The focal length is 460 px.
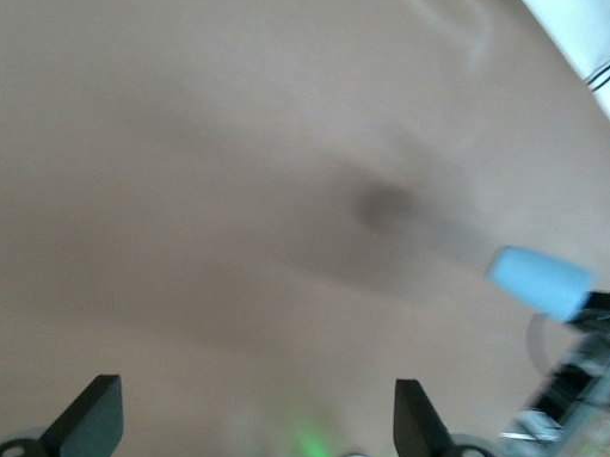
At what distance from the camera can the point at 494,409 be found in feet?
4.461

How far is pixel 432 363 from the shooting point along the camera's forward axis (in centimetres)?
106.7

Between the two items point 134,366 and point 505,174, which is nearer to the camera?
point 134,366

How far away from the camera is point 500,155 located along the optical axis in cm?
85.4

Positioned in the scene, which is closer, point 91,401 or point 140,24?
point 91,401

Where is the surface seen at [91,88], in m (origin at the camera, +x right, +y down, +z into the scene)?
(-0.227, -0.149, 0.482)

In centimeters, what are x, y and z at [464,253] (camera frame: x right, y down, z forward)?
(31.9, 5.0, 93.5)

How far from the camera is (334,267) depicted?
0.774m

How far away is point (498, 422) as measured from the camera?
141.2 cm

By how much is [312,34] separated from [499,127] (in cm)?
41.5

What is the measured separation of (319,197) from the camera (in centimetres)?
69.3

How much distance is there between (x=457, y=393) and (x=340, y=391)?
1.361 ft

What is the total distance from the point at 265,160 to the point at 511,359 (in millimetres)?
986

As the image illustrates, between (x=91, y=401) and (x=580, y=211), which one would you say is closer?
(x=91, y=401)

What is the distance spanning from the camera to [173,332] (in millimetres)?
673

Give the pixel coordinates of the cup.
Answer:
[537, 281]

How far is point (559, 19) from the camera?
0.772 meters

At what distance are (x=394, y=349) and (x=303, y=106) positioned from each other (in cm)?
57.4
